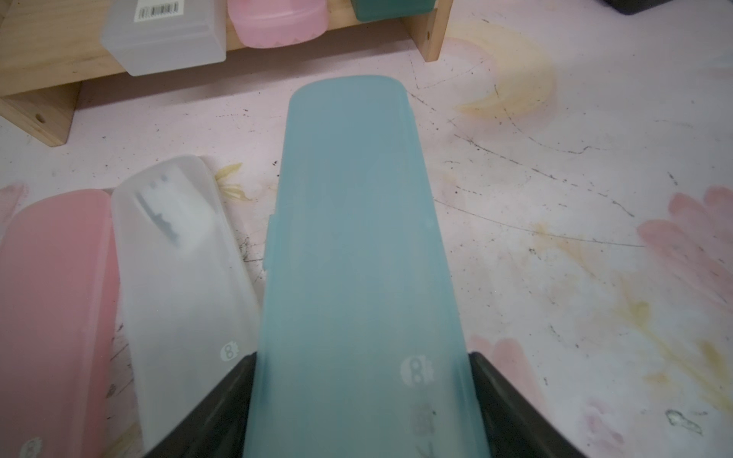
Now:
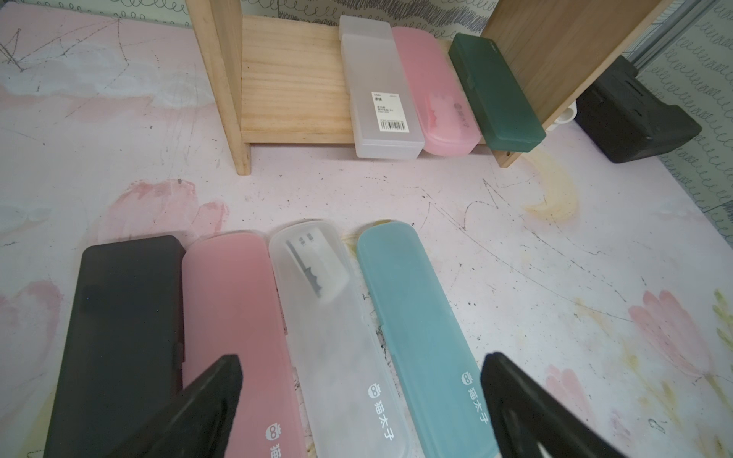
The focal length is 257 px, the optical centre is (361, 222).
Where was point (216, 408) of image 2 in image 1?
on the gripper
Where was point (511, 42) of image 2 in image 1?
out of view
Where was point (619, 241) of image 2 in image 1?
[627, 125]
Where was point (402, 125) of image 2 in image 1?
[175, 7]
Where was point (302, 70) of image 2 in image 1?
out of view
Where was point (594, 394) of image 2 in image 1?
[555, 376]
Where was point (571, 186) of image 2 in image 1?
[545, 63]
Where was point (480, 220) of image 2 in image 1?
hidden
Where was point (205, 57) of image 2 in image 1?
out of view
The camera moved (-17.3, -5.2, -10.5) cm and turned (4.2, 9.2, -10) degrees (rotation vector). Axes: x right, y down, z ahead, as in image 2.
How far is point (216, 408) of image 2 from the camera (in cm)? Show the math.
In image 1: it moves with the camera, so can't triangulate
Depth by eye ~ 8.1 cm
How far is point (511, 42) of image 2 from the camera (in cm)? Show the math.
In image 1: out of view, so can't triangulate
Depth by eye ~ 37.6 cm
